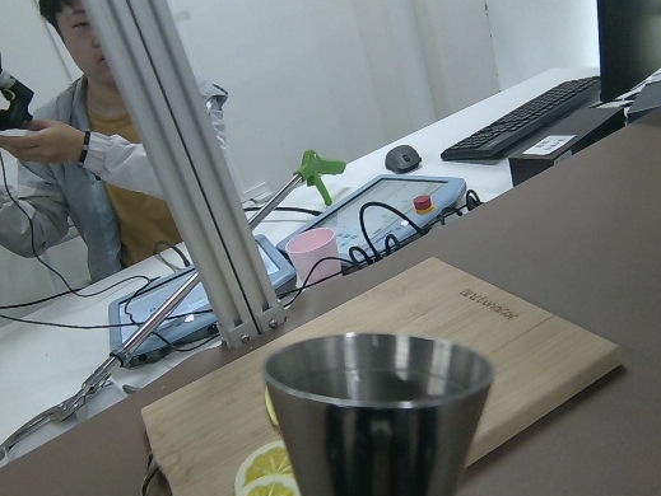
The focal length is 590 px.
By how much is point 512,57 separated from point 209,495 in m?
2.212

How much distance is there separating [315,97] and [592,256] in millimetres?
2244

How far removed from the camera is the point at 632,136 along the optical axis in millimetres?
803

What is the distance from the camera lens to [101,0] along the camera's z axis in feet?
1.572

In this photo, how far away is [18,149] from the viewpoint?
3.539ft

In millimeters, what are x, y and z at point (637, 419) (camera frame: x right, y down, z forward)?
(201, 112, 386)

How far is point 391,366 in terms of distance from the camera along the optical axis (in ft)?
0.483

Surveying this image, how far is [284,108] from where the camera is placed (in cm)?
263.0

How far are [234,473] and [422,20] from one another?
92.40 inches

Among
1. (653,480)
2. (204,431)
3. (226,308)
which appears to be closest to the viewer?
(653,480)

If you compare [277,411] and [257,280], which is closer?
[277,411]

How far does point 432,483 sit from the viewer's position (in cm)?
11.1

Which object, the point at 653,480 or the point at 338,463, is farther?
the point at 653,480

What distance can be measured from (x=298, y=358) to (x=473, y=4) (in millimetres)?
2332

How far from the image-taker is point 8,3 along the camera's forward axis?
2.052 meters

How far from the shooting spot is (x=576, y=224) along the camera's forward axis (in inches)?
25.11

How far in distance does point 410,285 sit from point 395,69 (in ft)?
7.304

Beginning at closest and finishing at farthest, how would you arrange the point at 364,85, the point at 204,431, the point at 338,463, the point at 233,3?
the point at 338,463 < the point at 204,431 < the point at 233,3 < the point at 364,85

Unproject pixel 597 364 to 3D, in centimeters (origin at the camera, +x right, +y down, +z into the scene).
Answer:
(19.1, 8.3, 42.3)

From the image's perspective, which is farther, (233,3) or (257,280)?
(233,3)

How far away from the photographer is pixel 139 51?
496mm

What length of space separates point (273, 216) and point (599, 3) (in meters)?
0.670

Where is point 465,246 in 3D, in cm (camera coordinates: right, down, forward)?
(15.1, -0.2, 66.6)
